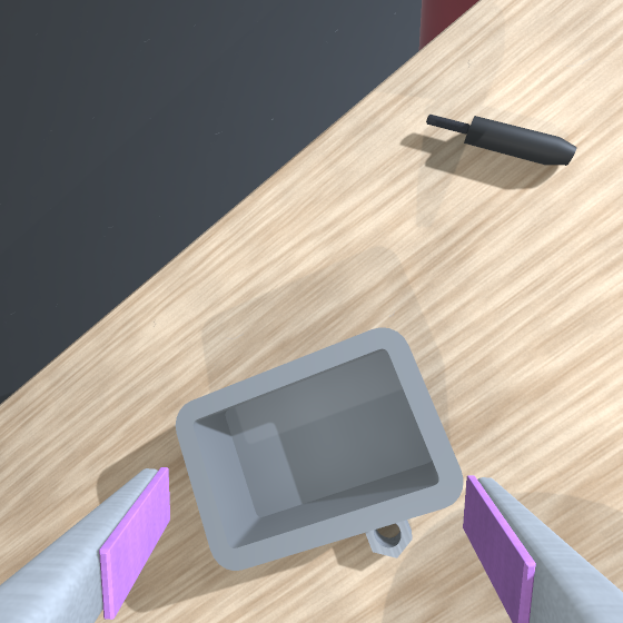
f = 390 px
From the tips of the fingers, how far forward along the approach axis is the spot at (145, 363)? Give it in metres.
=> 0.105 m.
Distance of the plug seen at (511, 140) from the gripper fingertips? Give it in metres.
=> 0.150 m.
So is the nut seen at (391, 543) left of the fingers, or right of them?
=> Right.
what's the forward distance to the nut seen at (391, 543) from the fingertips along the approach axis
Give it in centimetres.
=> 6.0 cm.
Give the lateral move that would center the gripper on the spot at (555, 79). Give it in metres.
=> Right: 0.098 m.
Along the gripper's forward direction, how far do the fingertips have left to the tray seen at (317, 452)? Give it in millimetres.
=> 76 mm.
